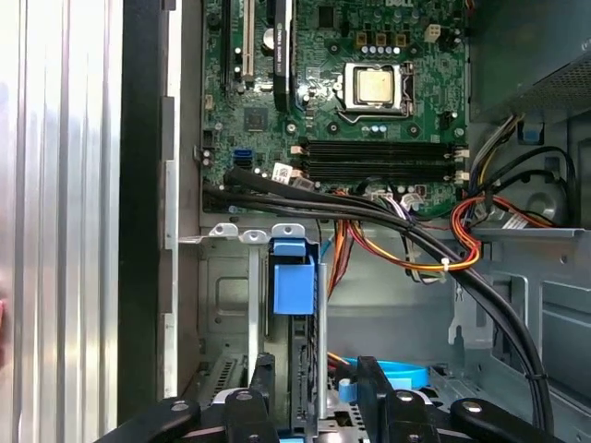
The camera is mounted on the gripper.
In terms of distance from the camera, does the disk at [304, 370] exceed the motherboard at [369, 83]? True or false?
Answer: false
